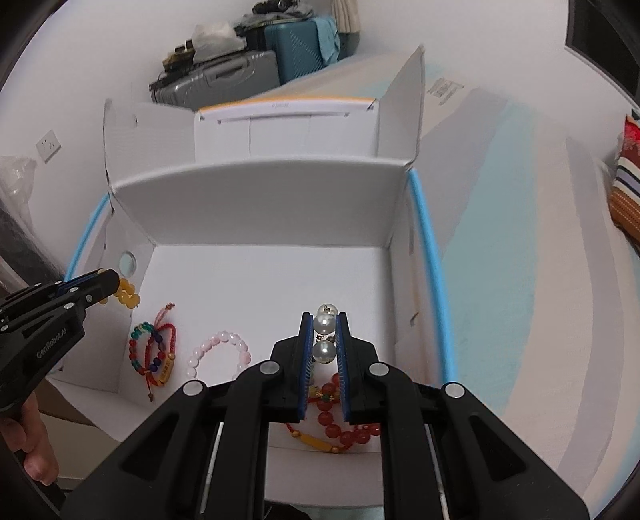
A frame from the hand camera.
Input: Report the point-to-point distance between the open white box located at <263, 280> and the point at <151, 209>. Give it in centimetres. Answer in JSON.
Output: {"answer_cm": 16.6}
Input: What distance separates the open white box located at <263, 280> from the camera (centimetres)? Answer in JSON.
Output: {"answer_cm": 26.8}
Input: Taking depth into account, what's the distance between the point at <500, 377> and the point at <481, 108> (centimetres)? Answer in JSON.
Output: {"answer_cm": 83.9}
